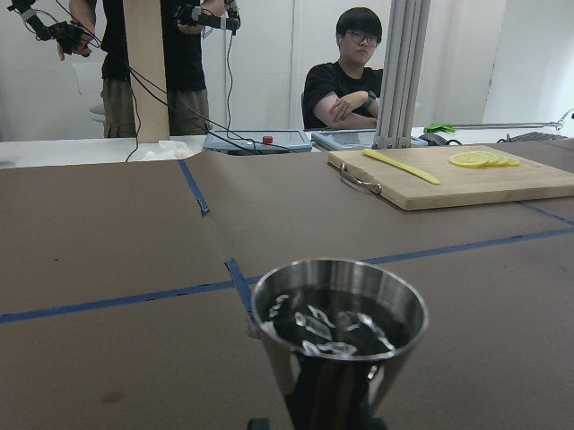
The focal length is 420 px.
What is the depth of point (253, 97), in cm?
260.5
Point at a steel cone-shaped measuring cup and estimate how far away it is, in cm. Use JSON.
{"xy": [342, 322], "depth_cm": 19.3}
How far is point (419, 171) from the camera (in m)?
0.592
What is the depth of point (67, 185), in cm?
54.9
